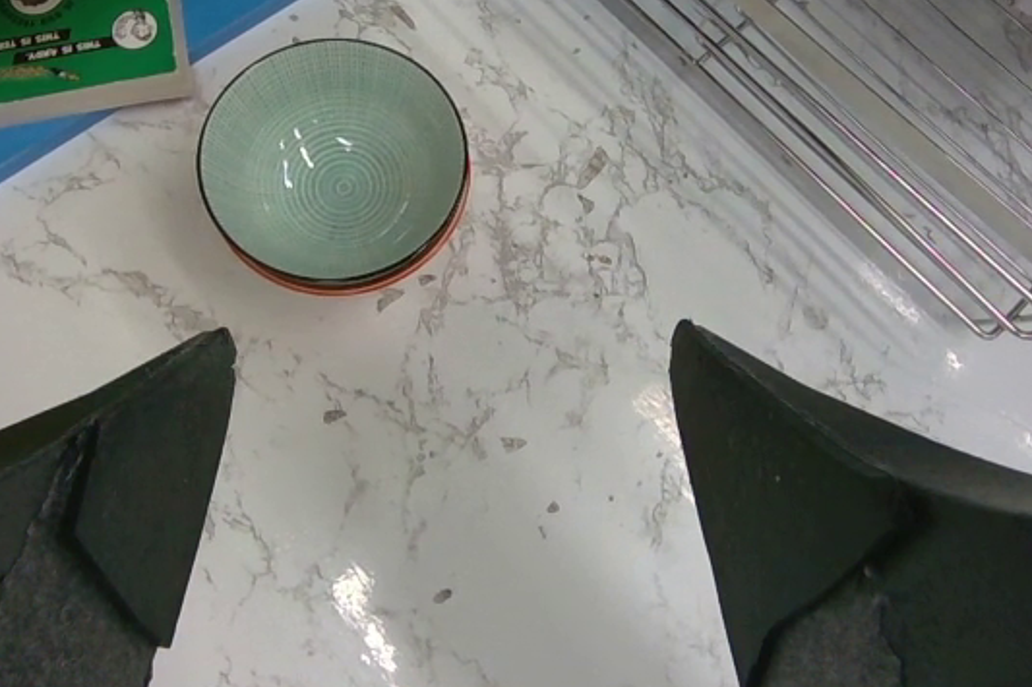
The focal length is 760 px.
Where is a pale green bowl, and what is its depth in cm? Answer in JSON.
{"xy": [333, 151], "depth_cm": 36.7}
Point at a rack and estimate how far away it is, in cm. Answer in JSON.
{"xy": [936, 117], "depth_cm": 41.6}
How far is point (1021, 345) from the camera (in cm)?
38.0
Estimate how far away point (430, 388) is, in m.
0.36
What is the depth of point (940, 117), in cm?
41.7
